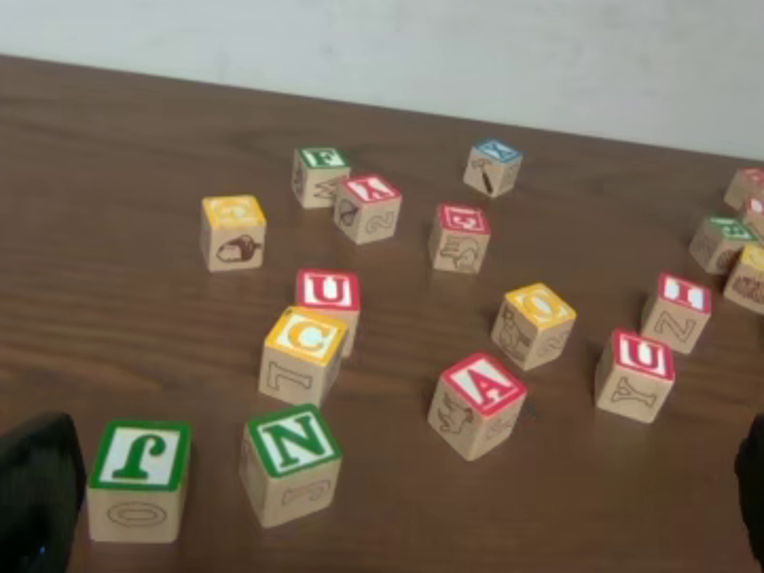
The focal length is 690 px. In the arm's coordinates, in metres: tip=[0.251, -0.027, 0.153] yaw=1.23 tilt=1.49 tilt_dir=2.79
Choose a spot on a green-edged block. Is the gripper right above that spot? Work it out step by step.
Green-edged block: at (288, 432)
Spot straight below the gripper: below the image
Error right in the image ≈ -0.016 m
Error up in the image ≈ 0.117 m
Image right, in the arm's axes = (cos(yaw), sin(yaw)) = (cos(1.23), sin(1.23)) = (0.334, 0.942)
Image up, in the arm's axes = (-sin(yaw), cos(yaw)) = (-0.942, 0.334)
Move = error right · image right + error up · image up = -0.016 · (0.334, 0.942) + 0.117 · (-0.942, 0.334) = (-0.116, 0.024) m
Goal = tip + move = (0.251, -0.027) + (-0.116, 0.024) = (0.135, -0.003) m
Distance to move = √((-0.116)² + 0.024²) = 0.118 m
Lined up (within 0.02 m)? 0.118 ≥ 0.02, so no
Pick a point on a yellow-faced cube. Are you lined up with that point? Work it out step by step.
Yellow-faced cube: at (233, 216)
Spot straight below the gripper: below the image
Error right in the image ≈ -0.067 m
Error up in the image ≈ 0.257 m
Image right, in the arm's axes = (cos(yaw), sin(yaw)) = (cos(1.23), sin(1.23)) = (0.334, 0.942)
Image up, in the arm's axes = (-sin(yaw), cos(yaw)) = (-0.942, 0.334)
Move = error right · image right + error up · image up = -0.067 · (0.334, 0.942) + 0.257 · (-0.942, 0.334) = (-0.264, 0.023) m
Goal = tip + move = (0.251, -0.027) + (-0.264, 0.023) = (-0.013, -0.004) m
Distance to move = √((-0.264)² + 0.023²) = 0.265 m
Lined up (within 0.02 m)? 0.265 ≥ 0.02, so no
